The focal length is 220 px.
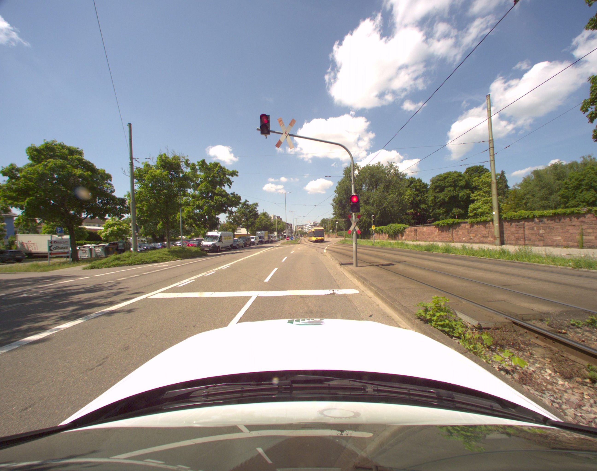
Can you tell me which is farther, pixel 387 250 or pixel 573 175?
pixel 573 175

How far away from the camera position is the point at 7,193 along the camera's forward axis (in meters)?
15.6

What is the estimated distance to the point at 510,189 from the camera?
227ft

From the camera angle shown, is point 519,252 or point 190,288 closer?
point 190,288

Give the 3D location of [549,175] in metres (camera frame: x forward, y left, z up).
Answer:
(60.32, -66.70, 15.76)

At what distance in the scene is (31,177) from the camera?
15.1 metres

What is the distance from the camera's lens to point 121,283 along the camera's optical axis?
320 inches

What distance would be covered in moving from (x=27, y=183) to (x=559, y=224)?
33.7 metres

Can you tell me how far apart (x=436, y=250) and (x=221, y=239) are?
22103 mm

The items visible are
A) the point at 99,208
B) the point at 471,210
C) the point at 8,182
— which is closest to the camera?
the point at 8,182

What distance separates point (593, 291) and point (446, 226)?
1993 cm

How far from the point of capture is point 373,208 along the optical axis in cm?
4742

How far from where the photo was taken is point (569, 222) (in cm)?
1211

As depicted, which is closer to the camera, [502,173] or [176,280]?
[176,280]

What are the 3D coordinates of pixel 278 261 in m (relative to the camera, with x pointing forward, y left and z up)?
(13.54, 1.47, -1.62)

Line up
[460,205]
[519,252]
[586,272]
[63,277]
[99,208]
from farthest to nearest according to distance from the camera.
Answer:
[460,205] > [99,208] > [63,277] > [519,252] > [586,272]

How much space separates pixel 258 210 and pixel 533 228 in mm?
45349

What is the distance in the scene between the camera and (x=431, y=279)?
6.31 m

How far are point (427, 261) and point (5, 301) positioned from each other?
14.7m

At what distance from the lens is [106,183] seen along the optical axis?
21.1 meters

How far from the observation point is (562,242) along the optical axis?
488 inches

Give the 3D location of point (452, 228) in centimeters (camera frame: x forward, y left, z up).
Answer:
(2155, -1442, 59)

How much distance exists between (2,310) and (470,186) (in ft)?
313
